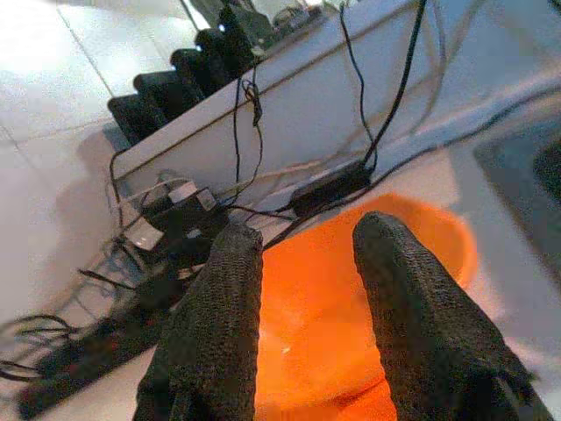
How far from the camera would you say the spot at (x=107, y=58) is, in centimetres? The camera is 81.5cm from the spot at (x=107, y=58).
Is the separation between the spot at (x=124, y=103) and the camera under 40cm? no
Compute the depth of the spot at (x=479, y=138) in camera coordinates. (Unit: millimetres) Its depth is about 473mm.
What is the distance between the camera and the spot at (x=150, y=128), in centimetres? 70.3cm.
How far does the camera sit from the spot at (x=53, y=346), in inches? 20.5in from the camera.
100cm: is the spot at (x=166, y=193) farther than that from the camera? no
